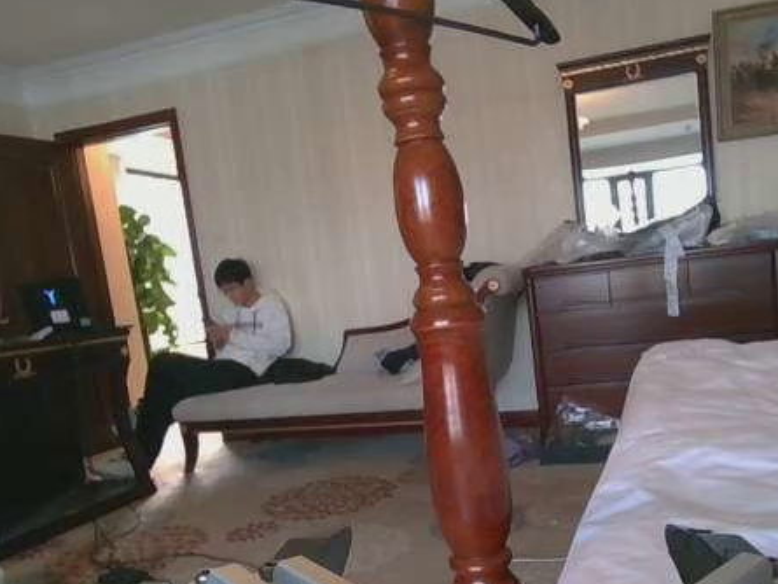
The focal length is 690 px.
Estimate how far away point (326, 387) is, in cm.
366.3
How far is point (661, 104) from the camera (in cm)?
345.9
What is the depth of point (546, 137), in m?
3.66
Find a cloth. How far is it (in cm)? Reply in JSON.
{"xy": [257, 341], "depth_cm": 403.6}
